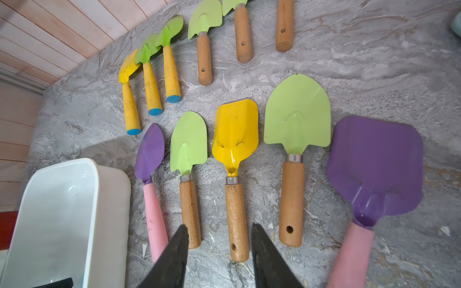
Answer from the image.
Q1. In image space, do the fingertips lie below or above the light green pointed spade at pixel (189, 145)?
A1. Below.

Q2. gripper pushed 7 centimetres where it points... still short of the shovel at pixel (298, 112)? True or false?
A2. True.

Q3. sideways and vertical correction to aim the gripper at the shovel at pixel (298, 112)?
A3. Right by 9.2 centimetres, then up by 3.1 centimetres.

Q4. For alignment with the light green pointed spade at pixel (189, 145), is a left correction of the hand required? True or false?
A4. True.

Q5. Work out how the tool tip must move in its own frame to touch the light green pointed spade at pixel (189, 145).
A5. Left by 5.1 centimetres, then down by 2.8 centimetres, then forward by 15.8 centimetres.

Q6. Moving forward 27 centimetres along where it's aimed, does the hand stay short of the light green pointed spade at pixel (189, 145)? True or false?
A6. False.

